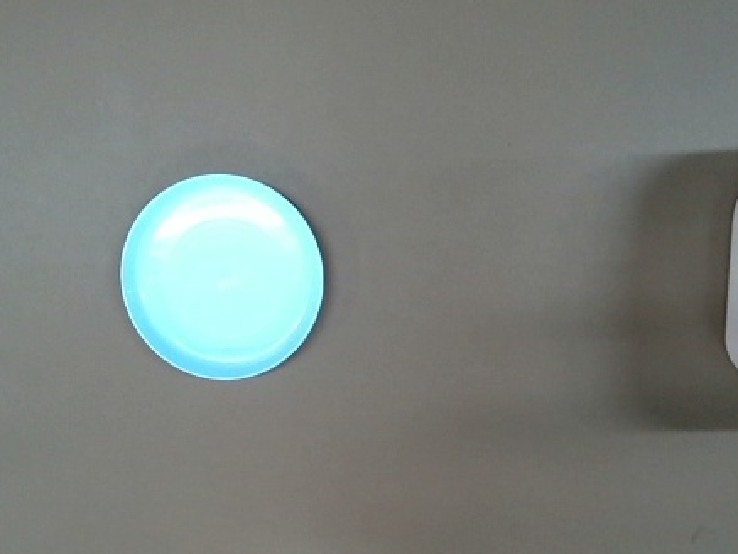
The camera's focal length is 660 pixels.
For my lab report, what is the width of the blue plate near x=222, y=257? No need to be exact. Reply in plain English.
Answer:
The breadth of the blue plate near x=222, y=257 is about 18 cm.
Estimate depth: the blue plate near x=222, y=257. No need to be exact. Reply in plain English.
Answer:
Seen from the camera, the blue plate near x=222, y=257 lies at a depth of 60 cm.
